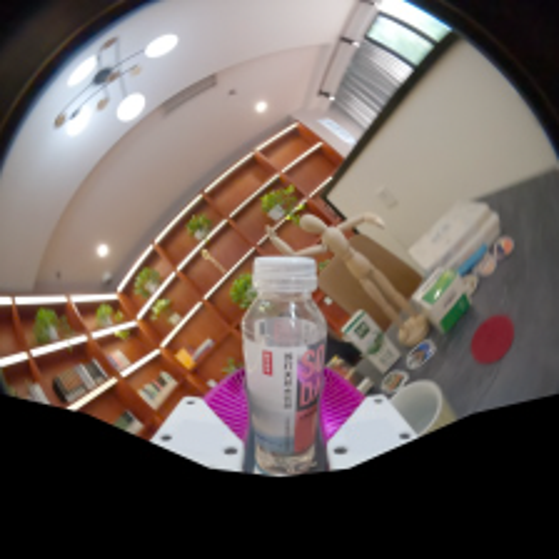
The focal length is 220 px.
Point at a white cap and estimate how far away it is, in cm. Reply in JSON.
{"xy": [293, 268], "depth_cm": 10.0}
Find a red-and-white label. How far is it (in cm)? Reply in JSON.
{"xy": [270, 375], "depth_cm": 9.8}
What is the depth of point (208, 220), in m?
2.235
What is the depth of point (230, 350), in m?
2.463
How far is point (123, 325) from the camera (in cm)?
187.7
